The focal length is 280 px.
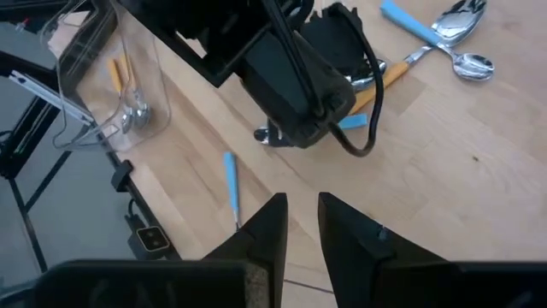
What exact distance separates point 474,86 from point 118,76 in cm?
59.8

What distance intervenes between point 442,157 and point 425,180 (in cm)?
3.2

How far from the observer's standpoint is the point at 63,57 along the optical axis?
596mm

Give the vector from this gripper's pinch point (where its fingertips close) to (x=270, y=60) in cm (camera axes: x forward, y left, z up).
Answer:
(6.8, 1.3, 8.0)

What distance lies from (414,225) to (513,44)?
0.738 ft

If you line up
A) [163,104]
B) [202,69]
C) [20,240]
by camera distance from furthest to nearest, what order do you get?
[20,240]
[163,104]
[202,69]

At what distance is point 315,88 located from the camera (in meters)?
0.17

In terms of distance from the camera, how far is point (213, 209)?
0.43 metres

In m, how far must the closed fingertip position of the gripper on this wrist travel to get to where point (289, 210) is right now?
0.28

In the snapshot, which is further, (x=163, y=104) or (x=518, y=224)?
(x=163, y=104)

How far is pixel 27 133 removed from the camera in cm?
63.8

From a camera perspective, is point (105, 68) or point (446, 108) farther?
point (105, 68)

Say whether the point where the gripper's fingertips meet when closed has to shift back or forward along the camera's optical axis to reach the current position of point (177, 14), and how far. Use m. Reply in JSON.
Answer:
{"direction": "forward", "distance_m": 0.044}

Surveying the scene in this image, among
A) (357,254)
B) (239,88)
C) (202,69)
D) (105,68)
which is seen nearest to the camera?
(357,254)

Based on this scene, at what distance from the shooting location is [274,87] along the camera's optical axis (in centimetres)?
17.5

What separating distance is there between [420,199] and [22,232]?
9.317 feet

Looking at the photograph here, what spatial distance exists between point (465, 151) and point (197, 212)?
0.37 meters

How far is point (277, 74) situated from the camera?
0.577 feet

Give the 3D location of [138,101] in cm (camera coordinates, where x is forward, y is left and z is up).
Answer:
(52.4, 26.1, 10.5)

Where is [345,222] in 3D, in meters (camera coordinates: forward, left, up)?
(0.078, -0.020, -0.019)

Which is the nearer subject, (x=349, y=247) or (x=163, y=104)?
(x=349, y=247)

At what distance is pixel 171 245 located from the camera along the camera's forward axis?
446 mm

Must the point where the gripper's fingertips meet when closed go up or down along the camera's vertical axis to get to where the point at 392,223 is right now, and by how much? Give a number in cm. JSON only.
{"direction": "down", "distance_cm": 6.1}

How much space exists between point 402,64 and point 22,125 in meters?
0.80

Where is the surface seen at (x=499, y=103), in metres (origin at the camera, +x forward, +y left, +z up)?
(0.295, -0.244, 0.057)

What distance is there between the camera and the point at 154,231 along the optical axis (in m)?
0.44

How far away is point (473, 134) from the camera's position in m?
0.30
